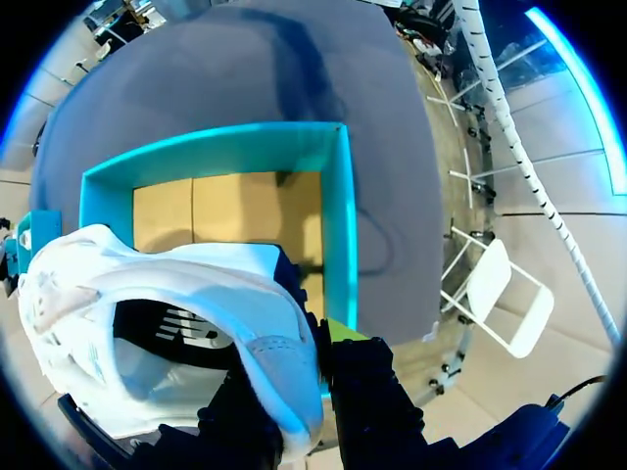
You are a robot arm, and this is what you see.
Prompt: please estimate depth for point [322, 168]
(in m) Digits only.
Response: 0.298

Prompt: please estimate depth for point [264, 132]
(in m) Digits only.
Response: 0.177

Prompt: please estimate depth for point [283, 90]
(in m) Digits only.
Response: 0.304

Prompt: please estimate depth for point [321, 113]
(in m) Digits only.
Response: 0.312

